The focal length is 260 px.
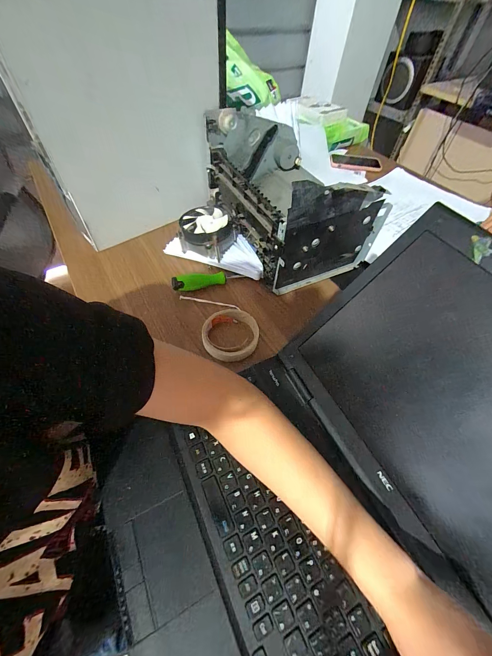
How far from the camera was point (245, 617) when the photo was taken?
22.9 centimetres

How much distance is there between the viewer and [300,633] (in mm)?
226

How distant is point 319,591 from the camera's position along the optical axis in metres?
0.240

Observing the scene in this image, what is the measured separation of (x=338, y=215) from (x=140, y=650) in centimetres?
52.5

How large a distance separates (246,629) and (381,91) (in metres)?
2.317

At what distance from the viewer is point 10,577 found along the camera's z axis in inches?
8.10

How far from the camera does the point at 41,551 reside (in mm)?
227

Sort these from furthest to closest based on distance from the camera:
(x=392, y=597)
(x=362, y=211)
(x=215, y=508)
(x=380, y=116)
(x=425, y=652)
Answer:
(x=380, y=116)
(x=362, y=211)
(x=215, y=508)
(x=392, y=597)
(x=425, y=652)

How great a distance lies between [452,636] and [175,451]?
0.258 metres

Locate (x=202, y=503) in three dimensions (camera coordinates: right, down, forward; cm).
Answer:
(-4.6, 18.4, 27.7)

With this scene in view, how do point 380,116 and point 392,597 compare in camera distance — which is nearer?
point 392,597

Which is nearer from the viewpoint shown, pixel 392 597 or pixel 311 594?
pixel 392 597

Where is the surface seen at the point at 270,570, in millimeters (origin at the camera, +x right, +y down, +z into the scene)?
(23, 228, 247)

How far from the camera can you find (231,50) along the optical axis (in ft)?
2.181

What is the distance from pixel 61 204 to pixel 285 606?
0.690m

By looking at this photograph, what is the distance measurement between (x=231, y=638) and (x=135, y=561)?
0.104m

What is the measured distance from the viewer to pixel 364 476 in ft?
0.940

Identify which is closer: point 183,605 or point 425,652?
point 425,652

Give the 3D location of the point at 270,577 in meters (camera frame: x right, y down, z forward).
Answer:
(0.022, 0.233, 0.245)

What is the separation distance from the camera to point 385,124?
1761 millimetres

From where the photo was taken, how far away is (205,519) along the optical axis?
269 mm

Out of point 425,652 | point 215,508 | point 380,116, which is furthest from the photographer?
point 380,116

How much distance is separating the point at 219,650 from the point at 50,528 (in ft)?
0.576
